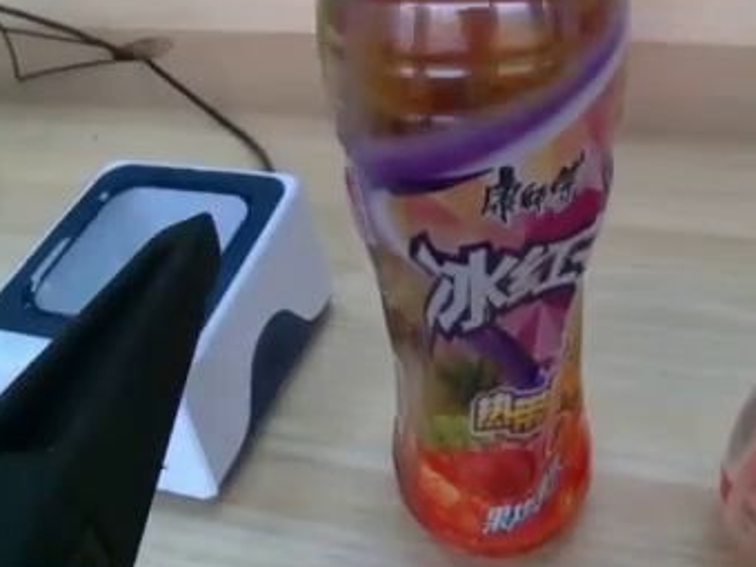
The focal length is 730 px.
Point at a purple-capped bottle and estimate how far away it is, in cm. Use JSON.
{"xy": [465, 199], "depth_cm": 14.0}
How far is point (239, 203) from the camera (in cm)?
28.7
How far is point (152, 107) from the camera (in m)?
0.501
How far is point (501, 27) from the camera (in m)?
0.123
